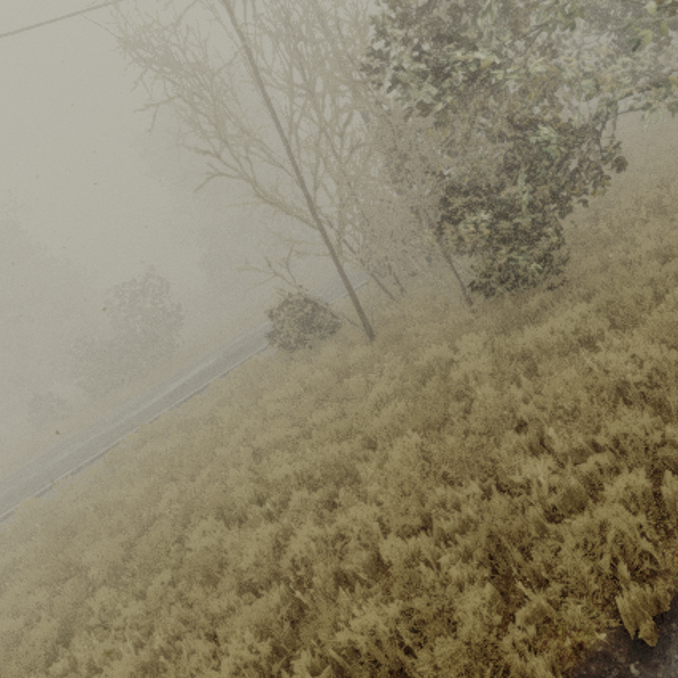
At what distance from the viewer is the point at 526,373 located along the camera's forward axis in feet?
26.6

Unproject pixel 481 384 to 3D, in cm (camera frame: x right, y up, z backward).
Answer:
(225, -67, -810)

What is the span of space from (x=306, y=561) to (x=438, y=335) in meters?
5.99

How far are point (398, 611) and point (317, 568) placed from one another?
171 centimetres

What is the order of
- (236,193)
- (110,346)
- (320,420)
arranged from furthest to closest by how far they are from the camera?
(236,193)
(110,346)
(320,420)

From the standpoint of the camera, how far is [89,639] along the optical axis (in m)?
7.11

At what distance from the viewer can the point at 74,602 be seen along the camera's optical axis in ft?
26.9

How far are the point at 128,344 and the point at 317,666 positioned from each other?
27.2m

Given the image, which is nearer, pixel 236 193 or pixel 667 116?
pixel 667 116

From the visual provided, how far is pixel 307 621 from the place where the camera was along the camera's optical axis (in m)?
5.74

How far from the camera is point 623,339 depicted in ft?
22.6

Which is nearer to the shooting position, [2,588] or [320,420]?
[320,420]

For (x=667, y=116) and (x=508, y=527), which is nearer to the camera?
(x=508, y=527)

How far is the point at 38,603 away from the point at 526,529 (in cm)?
801

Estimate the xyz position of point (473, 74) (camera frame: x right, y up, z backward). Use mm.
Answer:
(2134, 4209, -7622)

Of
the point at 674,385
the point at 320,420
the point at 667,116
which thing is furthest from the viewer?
the point at 667,116

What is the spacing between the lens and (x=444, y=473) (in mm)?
6535

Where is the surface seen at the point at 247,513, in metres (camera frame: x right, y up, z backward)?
(-1.37, -2.58, -8.04)

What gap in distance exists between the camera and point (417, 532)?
5.94 m

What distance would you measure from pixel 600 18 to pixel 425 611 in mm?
13702

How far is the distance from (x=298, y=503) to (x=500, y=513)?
11.0 feet

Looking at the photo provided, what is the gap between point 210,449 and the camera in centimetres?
1153
